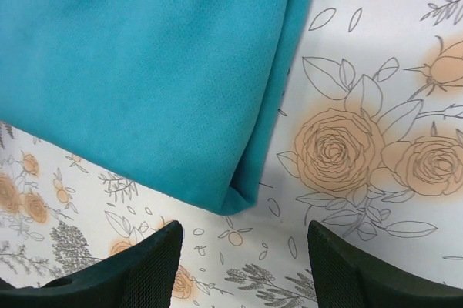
How far laterally do the gripper fingers have to travel to be aligned with the teal cloth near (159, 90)? Measure in m. Answer: Left by 0.040 m
tcp to the teal cloth along the approach axis, how far
Measure in m. Answer: 0.047 m
